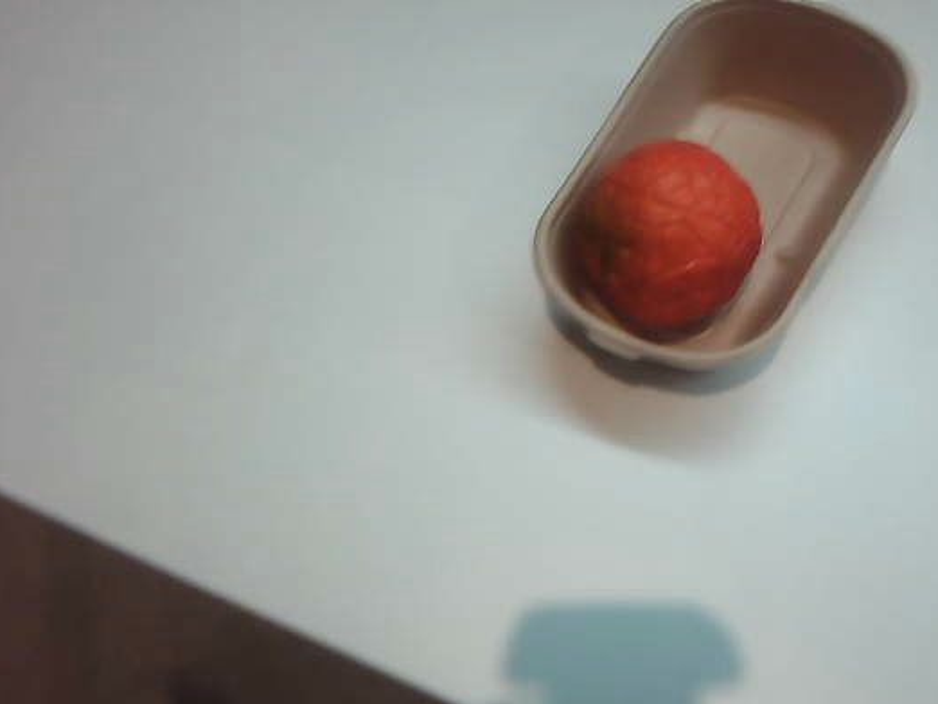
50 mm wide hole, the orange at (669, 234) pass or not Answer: No.
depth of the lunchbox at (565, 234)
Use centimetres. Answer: 34.5 cm.
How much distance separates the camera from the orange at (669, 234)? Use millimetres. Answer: 309 mm.
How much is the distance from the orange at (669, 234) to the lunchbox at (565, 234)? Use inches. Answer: 2.1 in.
